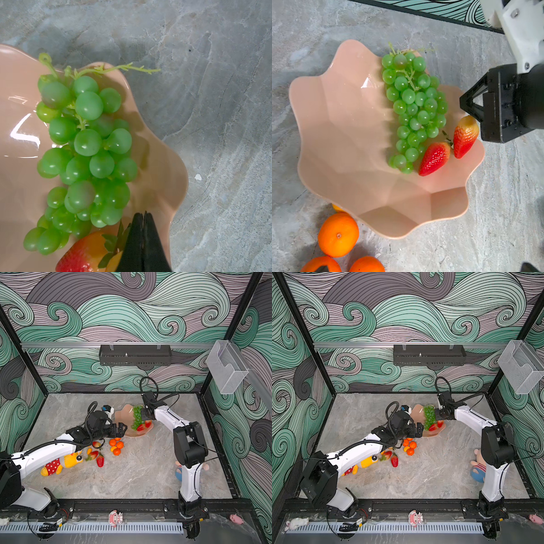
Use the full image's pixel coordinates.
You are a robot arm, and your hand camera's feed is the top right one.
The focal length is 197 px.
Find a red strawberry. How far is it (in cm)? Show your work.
Pixel: (434, 158)
Opposite edges: (428, 174), (442, 142)
Apparent size = sqrt((442 - 428)^2 + (174 - 142)^2) = 35 px
True size: about 4.8 cm
Depth = focal length * true size / apparent size = 197 * 4.8 / 35 = 27.0 cm
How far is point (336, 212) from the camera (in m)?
0.24
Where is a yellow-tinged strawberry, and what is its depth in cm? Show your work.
Pixel: (465, 135)
Opposite edges: (454, 153), (474, 118)
Apparent size = sqrt((474 - 454)^2 + (153 - 118)^2) = 40 px
True size: about 5.5 cm
Depth = focal length * true size / apparent size = 197 * 5.5 / 40 = 27.1 cm
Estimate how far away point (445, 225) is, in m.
0.30
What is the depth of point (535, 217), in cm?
39.8
